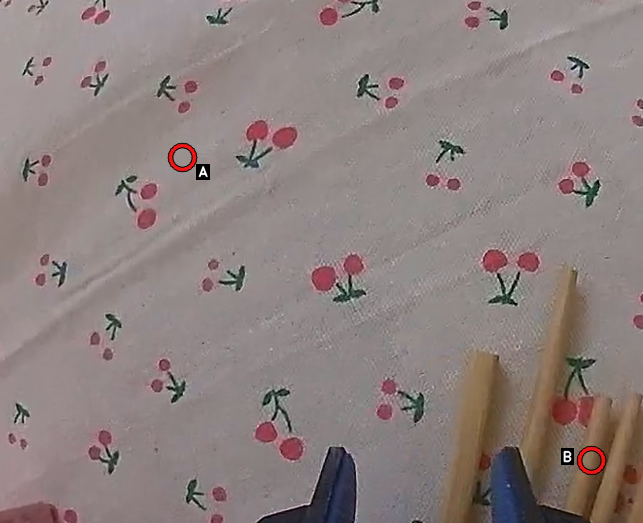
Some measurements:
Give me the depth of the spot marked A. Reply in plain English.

17.2cm or so.

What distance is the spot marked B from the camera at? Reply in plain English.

Its depth is about 12.8cm.

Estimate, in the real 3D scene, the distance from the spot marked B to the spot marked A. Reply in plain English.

Somewhere around 13.8cm.

